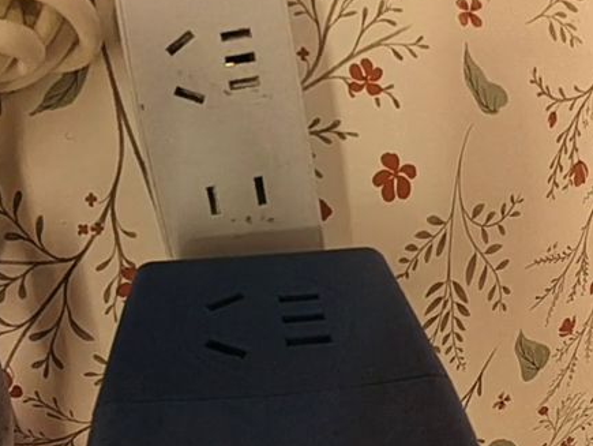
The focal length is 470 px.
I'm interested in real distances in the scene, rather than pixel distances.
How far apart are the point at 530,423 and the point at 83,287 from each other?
23.1 cm

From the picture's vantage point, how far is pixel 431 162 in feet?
0.531

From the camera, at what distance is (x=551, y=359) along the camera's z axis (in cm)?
20.6

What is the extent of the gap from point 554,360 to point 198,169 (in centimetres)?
20.0

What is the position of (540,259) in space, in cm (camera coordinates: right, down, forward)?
(10.8, 1.6, 18.7)

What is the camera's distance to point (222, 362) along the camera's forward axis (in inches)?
2.87

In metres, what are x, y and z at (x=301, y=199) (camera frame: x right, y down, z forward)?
(0.001, -0.006, 0.125)

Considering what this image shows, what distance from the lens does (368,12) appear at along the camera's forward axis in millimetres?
143

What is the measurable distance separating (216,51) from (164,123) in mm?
23

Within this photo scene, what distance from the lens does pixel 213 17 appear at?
0.108 metres

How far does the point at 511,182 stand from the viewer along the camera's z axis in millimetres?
172

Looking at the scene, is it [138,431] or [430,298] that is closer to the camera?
[138,431]

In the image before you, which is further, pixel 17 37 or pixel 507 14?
pixel 507 14

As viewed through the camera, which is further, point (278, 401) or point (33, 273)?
point (33, 273)

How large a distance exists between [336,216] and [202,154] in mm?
58

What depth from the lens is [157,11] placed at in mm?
105

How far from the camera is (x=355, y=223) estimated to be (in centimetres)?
16.1
